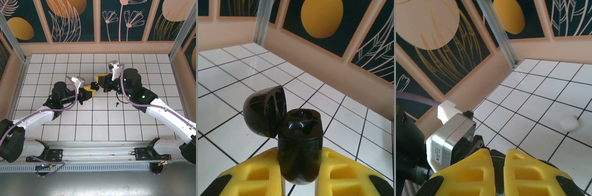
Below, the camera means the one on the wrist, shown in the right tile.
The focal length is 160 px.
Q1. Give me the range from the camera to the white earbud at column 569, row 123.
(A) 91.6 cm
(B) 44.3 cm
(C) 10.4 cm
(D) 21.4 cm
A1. (B)

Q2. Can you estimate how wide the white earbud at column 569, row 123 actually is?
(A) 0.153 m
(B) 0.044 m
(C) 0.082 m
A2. (B)

